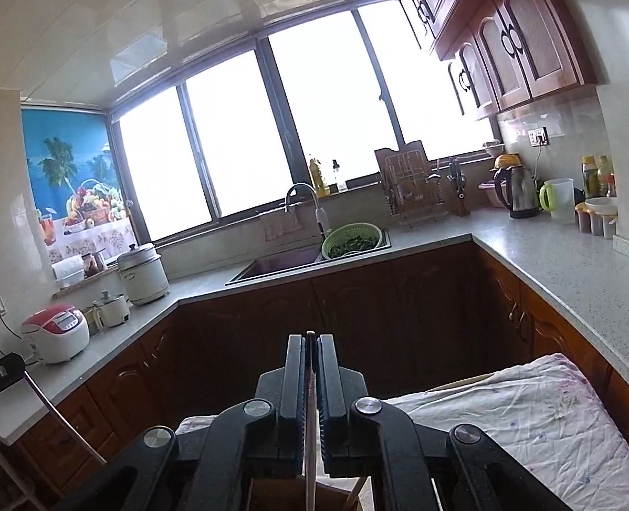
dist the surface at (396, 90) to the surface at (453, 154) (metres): 0.54
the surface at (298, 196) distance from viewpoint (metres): 1.95
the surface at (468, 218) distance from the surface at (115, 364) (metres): 1.72
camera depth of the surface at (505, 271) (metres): 0.91
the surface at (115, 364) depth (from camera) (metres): 1.06
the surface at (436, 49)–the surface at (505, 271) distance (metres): 1.23
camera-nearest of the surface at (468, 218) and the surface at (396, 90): surface at (468, 218)
